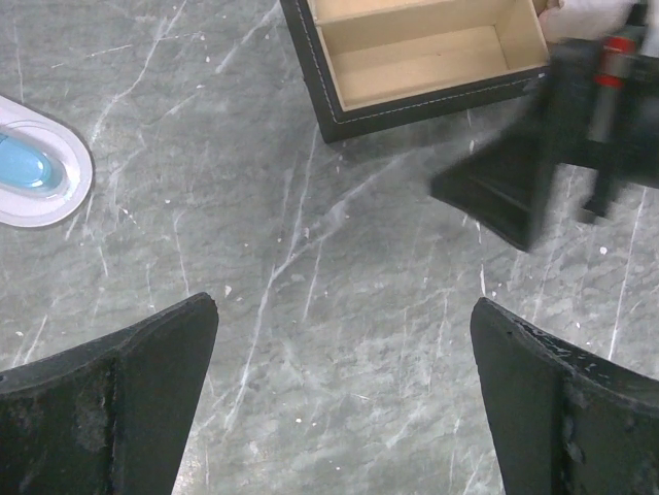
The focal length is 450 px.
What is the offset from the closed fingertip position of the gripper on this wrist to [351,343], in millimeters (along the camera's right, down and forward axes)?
(12, 51, 170)

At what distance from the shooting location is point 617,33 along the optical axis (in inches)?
7.11

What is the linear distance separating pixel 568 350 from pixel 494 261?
26.5 cm

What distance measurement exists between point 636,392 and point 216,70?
1.049 feet

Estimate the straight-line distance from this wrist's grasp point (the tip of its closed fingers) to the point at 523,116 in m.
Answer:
0.132

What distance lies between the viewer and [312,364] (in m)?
0.314

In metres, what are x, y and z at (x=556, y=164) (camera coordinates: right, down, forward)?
(0.107, -0.039, 0.202)

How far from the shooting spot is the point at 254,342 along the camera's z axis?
0.308 m

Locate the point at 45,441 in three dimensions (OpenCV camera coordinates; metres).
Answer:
(-0.044, 0.030, 0.072)

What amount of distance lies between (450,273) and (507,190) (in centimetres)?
11.6

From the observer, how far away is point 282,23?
33.1 centimetres

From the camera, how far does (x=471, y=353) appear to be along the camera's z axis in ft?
1.097

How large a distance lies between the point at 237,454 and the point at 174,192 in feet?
0.593

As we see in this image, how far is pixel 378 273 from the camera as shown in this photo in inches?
12.89

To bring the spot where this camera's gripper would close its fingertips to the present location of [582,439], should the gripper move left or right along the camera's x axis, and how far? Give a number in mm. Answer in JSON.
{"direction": "right", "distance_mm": 38}

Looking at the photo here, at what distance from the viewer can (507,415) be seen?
10.7cm

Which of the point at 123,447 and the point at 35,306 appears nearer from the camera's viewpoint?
the point at 123,447

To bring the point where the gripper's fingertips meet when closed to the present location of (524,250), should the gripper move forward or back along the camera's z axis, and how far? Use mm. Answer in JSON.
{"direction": "forward", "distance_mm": 81}

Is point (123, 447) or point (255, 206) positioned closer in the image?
point (123, 447)

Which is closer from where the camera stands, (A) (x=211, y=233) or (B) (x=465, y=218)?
(A) (x=211, y=233)

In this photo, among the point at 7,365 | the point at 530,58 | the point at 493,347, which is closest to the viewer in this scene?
the point at 493,347

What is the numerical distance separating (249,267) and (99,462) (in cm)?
22.8

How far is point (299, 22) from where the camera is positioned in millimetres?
301

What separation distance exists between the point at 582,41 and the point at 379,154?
0.564ft

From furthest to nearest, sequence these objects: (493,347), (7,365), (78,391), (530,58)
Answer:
1. (530,58)
2. (7,365)
3. (493,347)
4. (78,391)

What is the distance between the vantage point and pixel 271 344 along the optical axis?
310mm

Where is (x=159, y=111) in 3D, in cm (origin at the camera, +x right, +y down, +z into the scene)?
(-11.5, -9.2, 31.1)
